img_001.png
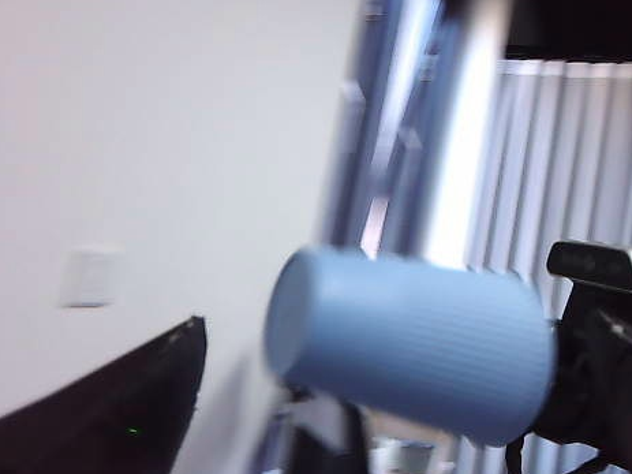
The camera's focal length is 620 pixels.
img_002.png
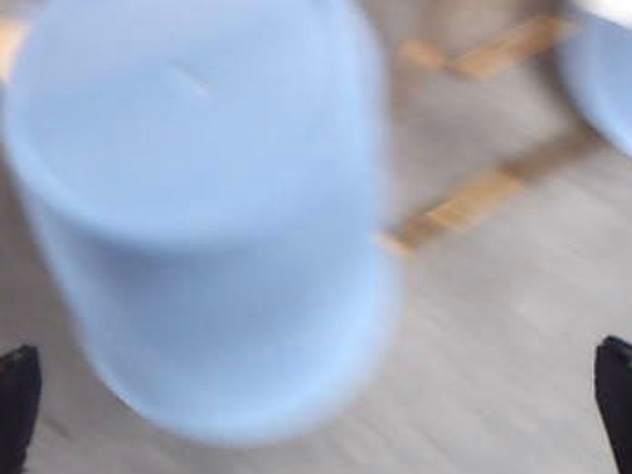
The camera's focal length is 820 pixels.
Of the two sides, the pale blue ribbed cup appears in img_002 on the left.
